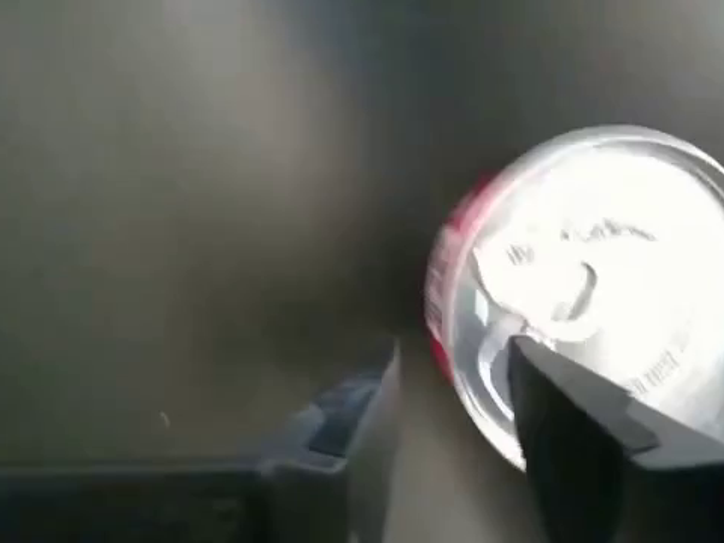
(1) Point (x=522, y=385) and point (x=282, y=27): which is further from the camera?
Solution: point (x=282, y=27)
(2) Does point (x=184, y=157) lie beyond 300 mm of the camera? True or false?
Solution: false
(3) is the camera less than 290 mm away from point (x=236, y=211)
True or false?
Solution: true
